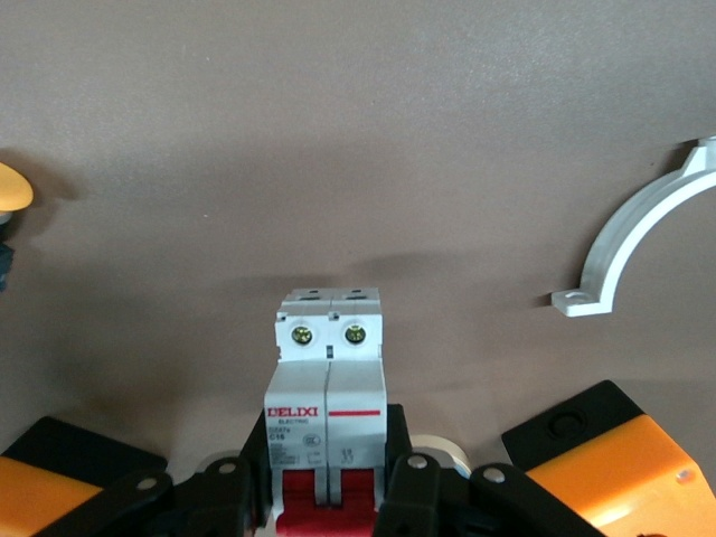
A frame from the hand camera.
Quick one: depth of the point at (401, 410), in cm? Return JSON.
Answer: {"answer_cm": 15.4}
Is the circuit breaker at (330, 420) more than 5.6 cm from where the picture was taken? Return JSON.
Answer: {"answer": true}
Is the point at (366, 326) farther from the camera than the point at (371, 181), or is it the other way around? Return JSON.
Answer: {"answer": "point at (371, 181)"}
Please report the distance between the lens and the point at (432, 451). Report lengths in cm. Return JSON.
Answer: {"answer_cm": 24.4}
Find the depth of the point at (258, 273). Report lengths in cm. Return JSON.
Answer: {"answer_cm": 21.8}
Please tell me the depth of the point at (557, 344) as seen from the camera. Report lengths in cm. Return JSON.
Answer: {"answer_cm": 23.1}
